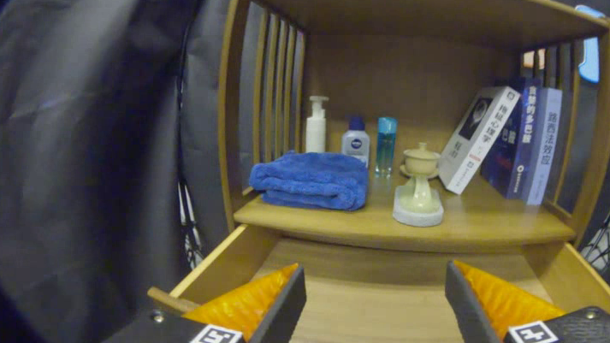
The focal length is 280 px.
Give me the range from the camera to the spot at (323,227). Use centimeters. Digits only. 37.7
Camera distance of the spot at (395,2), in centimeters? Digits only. 34.4
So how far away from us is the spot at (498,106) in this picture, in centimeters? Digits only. 40.9
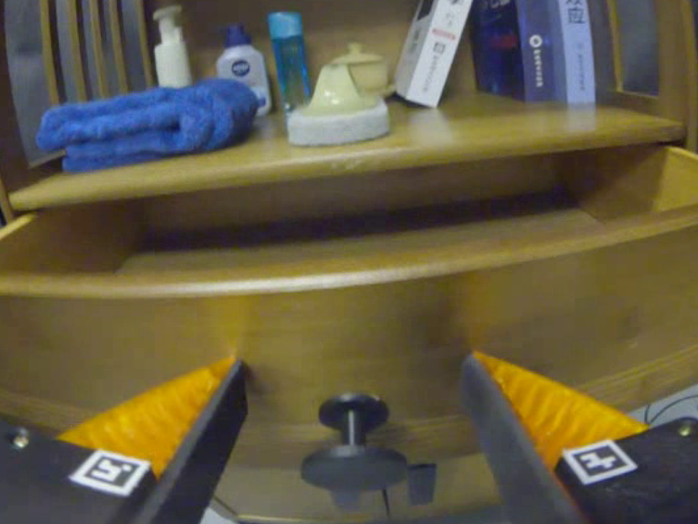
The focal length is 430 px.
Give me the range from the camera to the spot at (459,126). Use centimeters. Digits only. 30.0
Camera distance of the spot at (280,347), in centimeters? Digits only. 14.5
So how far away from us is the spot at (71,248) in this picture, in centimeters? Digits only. 32.4
